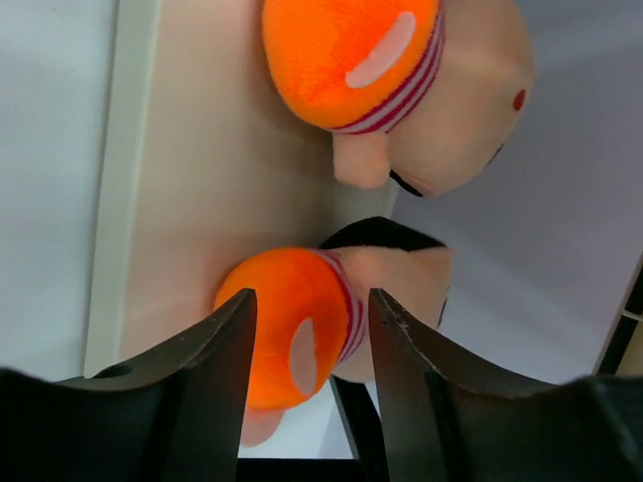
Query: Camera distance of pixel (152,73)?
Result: 14.2 centimeters.
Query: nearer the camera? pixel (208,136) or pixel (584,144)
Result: Pixel (208,136).
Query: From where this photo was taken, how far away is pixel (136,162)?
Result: 14.9 centimeters.
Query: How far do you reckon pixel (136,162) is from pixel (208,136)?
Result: 3.5 centimeters.
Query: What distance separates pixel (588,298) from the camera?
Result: 36.8 centimeters.
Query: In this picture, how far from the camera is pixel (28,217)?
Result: 14.4 centimeters.
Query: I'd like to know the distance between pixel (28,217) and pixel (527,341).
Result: 42.1 centimeters.
